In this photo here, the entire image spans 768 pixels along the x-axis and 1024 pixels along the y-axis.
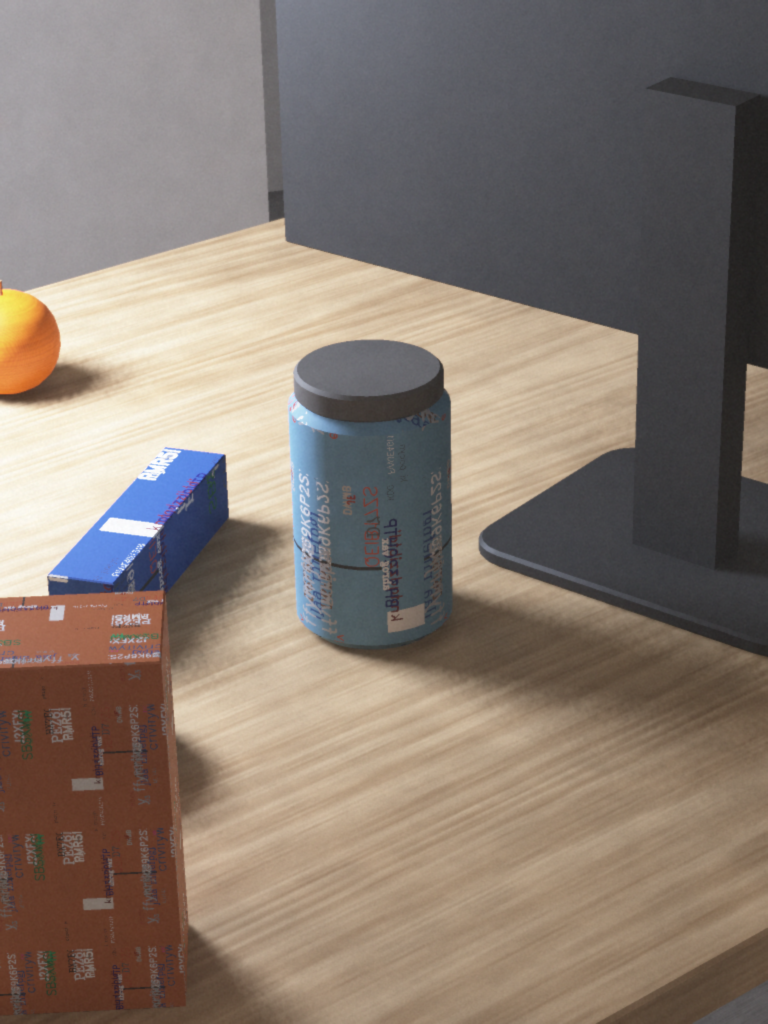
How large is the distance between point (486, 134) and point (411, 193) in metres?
0.072

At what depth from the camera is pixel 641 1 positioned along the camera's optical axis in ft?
4.258

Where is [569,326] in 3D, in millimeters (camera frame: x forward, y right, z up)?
(1725, 131, 131)

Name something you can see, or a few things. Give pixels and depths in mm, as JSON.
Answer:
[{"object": "box", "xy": [150, 528], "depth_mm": 1364}]

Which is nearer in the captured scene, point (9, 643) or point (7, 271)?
point (9, 643)

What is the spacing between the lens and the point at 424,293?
178.7 centimetres

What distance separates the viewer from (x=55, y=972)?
1.040 meters

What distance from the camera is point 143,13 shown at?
3192 mm

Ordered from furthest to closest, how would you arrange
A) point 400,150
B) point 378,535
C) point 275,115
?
point 275,115 > point 400,150 > point 378,535

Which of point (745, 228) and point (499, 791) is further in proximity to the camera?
point (745, 228)

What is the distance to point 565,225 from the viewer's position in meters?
1.385

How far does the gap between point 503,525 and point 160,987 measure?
1.514ft

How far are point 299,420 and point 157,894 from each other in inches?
13.07

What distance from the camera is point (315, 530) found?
1298 mm

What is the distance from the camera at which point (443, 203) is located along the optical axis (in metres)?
1.436

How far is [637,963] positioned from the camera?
42.24 inches

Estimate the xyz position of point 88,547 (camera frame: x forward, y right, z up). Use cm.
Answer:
(134.5, -16.3, -2.0)

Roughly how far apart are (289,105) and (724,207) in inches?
12.71
